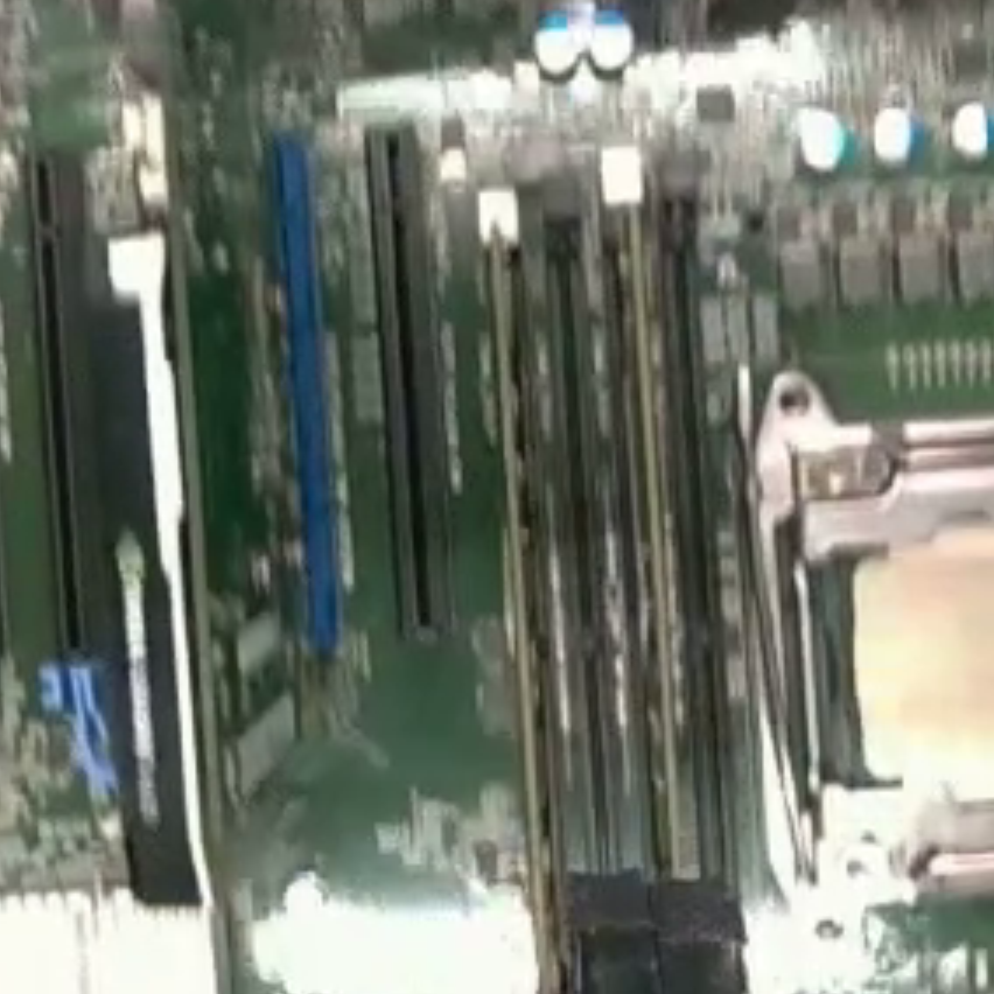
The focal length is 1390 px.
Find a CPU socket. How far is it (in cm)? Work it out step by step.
Location: (981, 719)
Endpoints: (967, 418), (993, 890)
Apparent span = sqrt((993 - 967)^2 + (890 - 418)^2) = 473 px
Physical span ≈ 8.4 cm
Distance = focal length * physical span / apparent span = 1390 * 8.4 / 473 = 24.7 cm
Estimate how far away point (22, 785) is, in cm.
25.0
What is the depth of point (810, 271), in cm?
24.3
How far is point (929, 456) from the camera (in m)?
0.244
